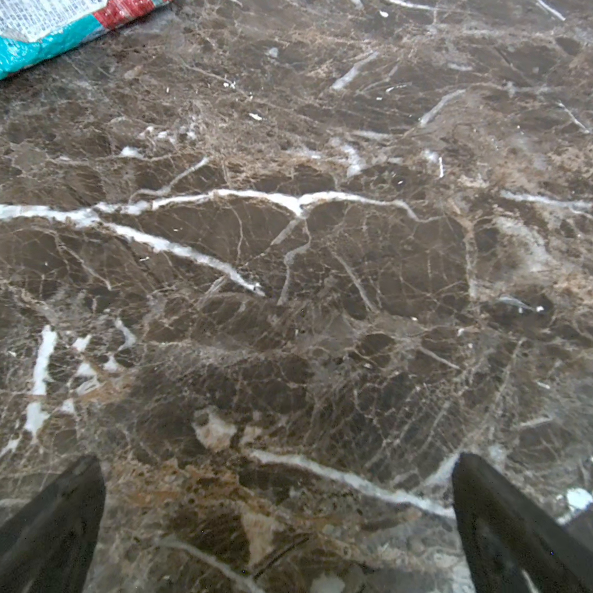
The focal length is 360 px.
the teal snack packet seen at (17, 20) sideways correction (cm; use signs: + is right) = -13.7
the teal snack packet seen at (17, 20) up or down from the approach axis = up
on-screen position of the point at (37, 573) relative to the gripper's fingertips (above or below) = below
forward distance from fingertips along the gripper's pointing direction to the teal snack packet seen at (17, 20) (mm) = 161
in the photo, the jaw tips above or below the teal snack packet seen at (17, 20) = below
